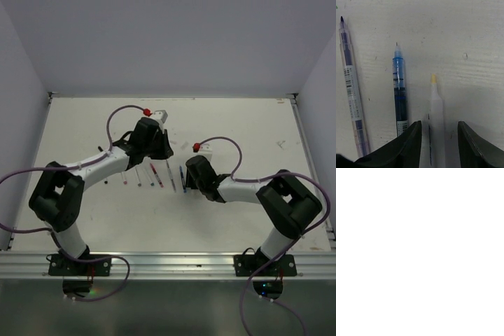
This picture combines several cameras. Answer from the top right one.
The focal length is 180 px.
<question>The blue pen seen at (398, 90), left or right of the fingertips, and how much?</question>
<answer>3.4 centimeters to the left</answer>
<question>Approach-axis distance from fingertips to the purple pen seen at (350, 85), please.</question>
<answer>2.9 centimeters</answer>
<question>Is the yellow-tipped pen seen at (436, 104) still farther away than 2.5 centimeters along the line the tool tip is pointing?</question>
<answer>no</answer>
<question>I need the approach-axis distance from the fingertips to the blue pen seen at (398, 90).</question>
<answer>2.1 centimeters</answer>
<question>Does the purple pen seen at (350, 85) sit on the left-hand side of the gripper in this picture?</question>
<answer>yes</answer>
